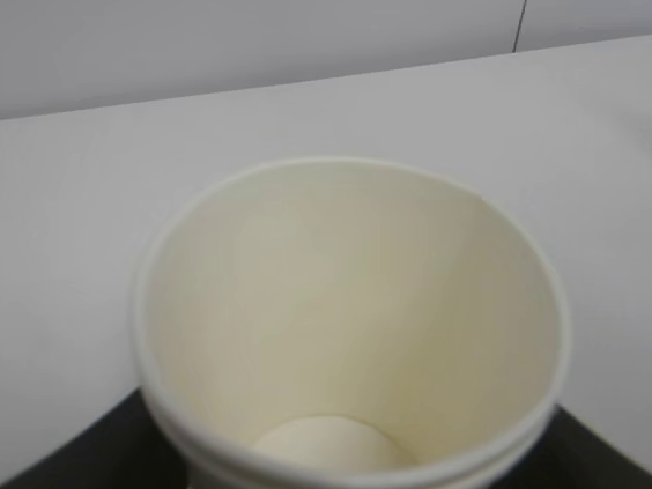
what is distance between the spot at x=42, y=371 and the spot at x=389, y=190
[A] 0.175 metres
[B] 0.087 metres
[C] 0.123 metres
C
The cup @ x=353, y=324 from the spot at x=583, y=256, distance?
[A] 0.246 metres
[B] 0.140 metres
B
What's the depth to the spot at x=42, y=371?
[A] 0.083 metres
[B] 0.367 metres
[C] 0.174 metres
C
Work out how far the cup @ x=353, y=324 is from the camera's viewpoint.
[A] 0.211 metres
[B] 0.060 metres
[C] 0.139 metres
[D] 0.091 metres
C
